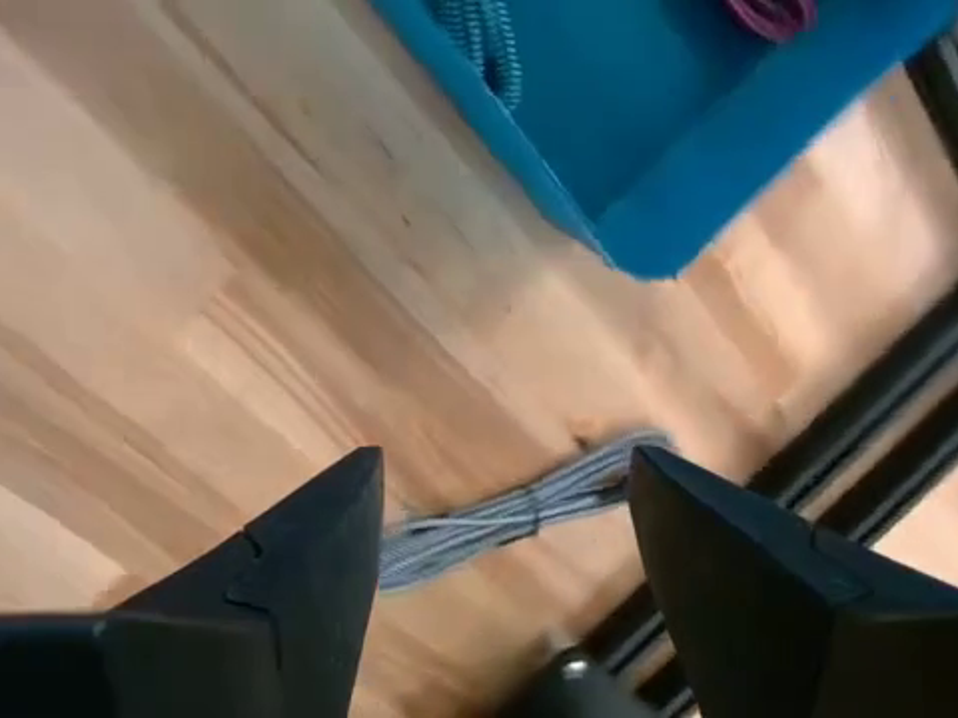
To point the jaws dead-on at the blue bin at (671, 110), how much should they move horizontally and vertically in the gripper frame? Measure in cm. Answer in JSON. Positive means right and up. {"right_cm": 8.1, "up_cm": 5.9}
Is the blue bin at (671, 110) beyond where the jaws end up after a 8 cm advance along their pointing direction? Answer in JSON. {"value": true}
